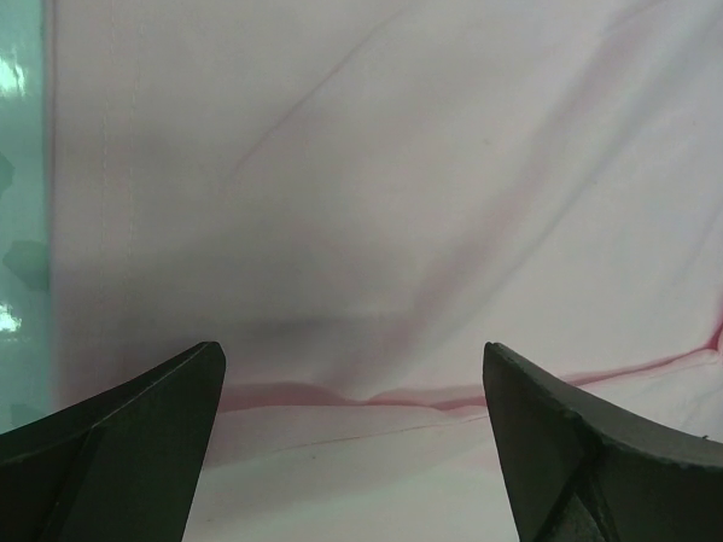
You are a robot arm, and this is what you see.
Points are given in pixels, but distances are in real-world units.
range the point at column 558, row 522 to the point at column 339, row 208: 11.1 cm
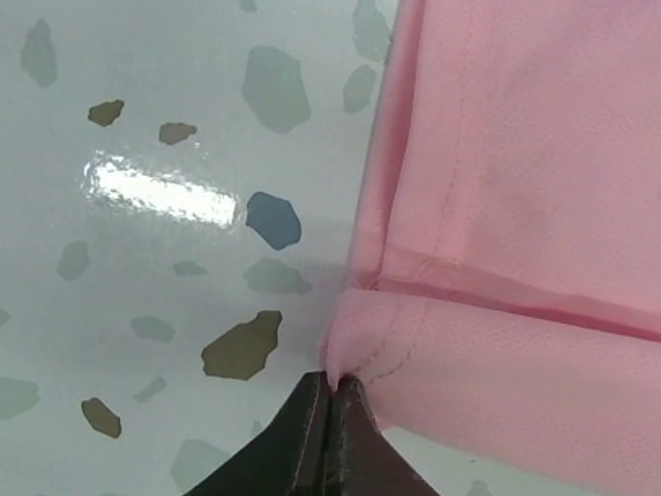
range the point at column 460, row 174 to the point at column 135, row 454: 12.0 cm
